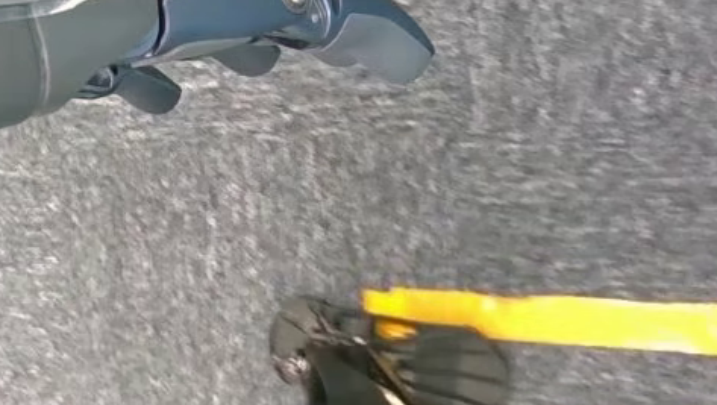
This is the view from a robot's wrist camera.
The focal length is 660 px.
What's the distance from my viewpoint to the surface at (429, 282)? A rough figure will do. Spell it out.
sixty centimetres

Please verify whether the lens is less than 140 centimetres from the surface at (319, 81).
yep

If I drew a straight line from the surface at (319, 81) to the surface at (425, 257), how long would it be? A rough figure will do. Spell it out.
nineteen centimetres

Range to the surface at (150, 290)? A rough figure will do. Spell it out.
sixty-six centimetres

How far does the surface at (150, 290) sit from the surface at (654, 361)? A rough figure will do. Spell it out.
forty-seven centimetres

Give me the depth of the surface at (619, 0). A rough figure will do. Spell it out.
fifty-seven centimetres

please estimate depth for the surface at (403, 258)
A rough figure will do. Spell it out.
sixty-one centimetres

